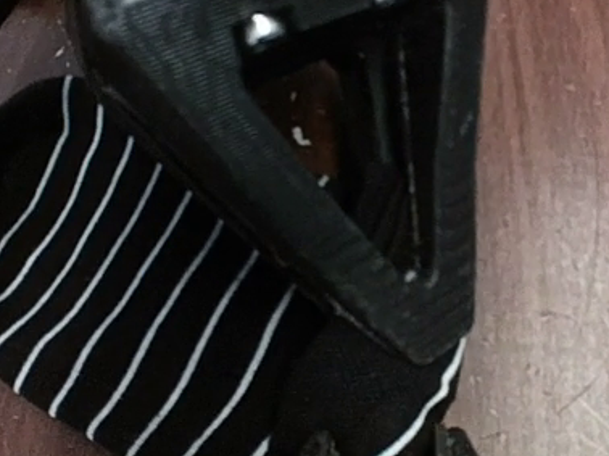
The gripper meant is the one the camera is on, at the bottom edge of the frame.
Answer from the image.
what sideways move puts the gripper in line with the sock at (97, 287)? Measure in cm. That's 6.7 centimeters to the left.
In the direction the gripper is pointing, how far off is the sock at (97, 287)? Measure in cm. The sock at (97, 287) is 2.6 centimeters ahead.
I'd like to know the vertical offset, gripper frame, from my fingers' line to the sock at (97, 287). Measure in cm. Around 1.6 centimeters up, I think.
